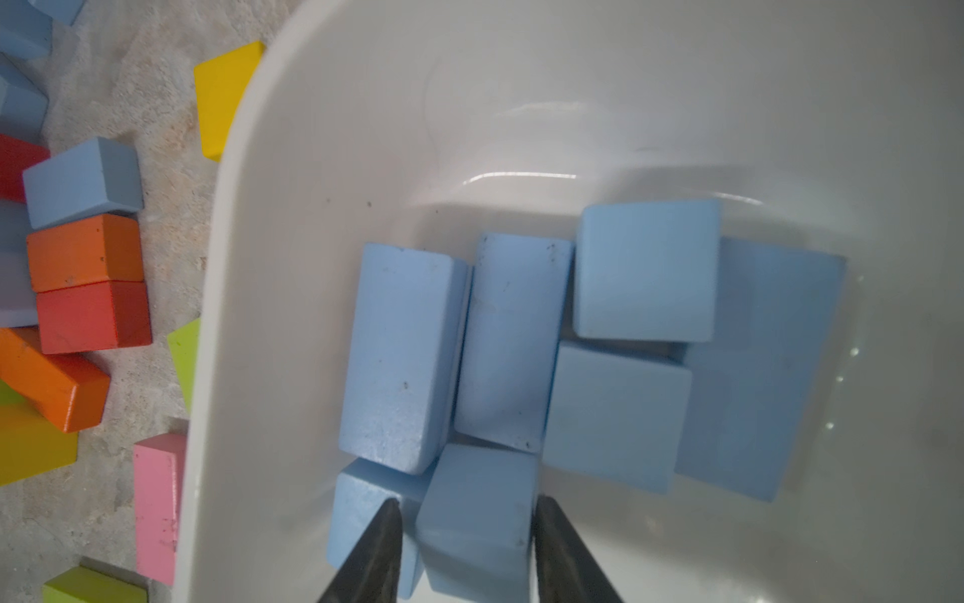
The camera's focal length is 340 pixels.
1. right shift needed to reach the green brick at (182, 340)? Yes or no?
No
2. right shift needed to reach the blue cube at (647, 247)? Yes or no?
Yes
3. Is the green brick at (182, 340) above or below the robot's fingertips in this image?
The green brick at (182, 340) appears above the robot's fingertips in the image.
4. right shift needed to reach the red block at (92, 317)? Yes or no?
No
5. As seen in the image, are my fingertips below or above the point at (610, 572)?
The fingertips appear above the point at (610, 572) in the image.
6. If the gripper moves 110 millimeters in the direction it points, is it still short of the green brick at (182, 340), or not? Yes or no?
No
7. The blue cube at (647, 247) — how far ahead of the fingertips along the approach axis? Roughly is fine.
Something like 18 millimeters.
